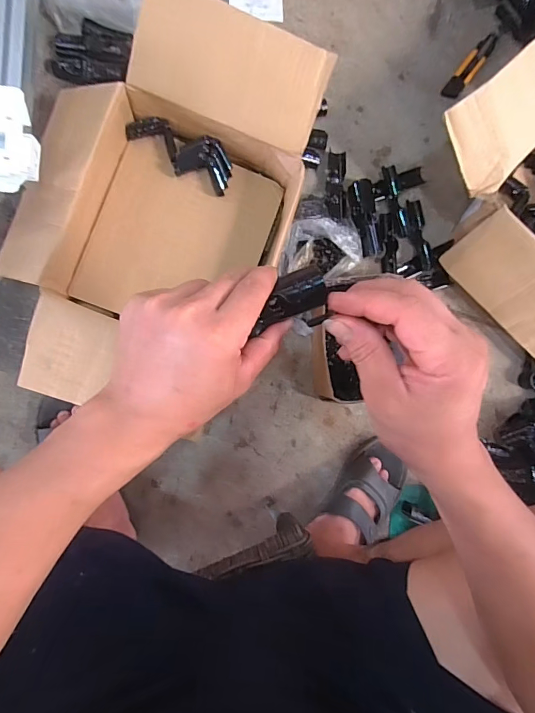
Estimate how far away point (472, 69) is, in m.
0.778
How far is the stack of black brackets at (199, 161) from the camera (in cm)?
65.8
